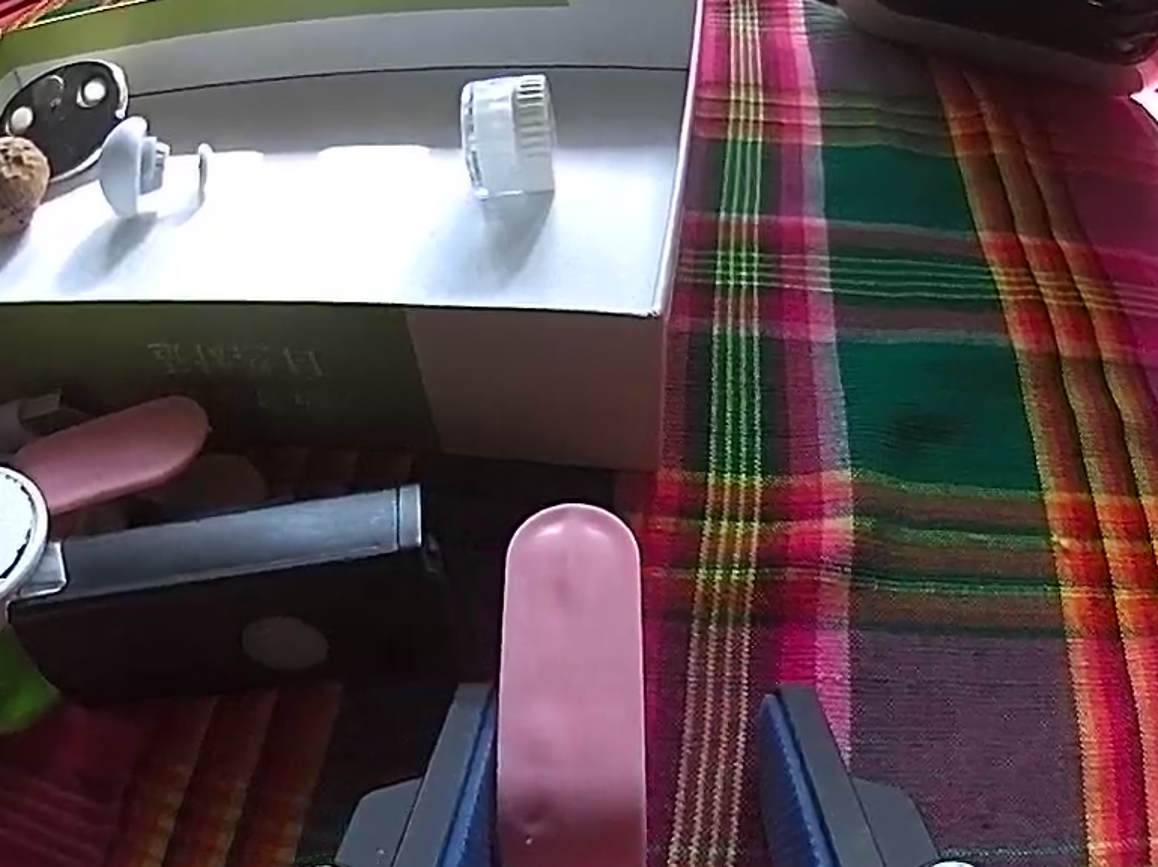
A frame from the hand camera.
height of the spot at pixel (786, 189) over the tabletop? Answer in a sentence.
Its height is 0.0 centimeters.
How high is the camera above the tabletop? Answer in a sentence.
The camera is at 12.4 centimeters.
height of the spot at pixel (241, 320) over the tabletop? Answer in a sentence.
Its height is 3.4 centimeters.
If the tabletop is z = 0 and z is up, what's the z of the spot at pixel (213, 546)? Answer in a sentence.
Its height is 2.6 centimeters.
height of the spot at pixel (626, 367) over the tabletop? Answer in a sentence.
Its height is 2.6 centimeters.
